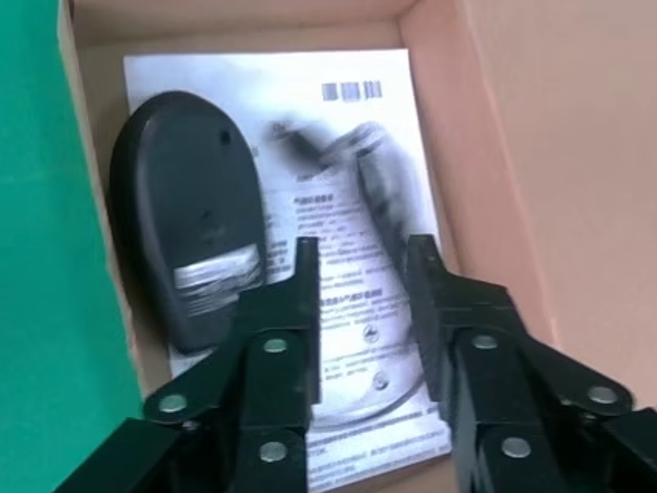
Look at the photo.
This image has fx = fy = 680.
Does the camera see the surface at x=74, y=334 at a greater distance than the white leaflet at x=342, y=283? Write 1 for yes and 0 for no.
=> 0
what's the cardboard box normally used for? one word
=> Packaging
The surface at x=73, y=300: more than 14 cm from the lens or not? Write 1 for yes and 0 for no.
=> 1
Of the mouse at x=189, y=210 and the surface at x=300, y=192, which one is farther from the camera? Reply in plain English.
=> The surface at x=300, y=192 is more distant.
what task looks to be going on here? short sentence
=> The gripper seems to be packing items into a box or taking them out.
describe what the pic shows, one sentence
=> A black two-jaw gripper is over an open cardboard box on a green surface, with a printed white sheet, a rounded black device and a blurry dark item inside.
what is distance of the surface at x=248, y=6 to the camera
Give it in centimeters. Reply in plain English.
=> Estimated at 29 cm.
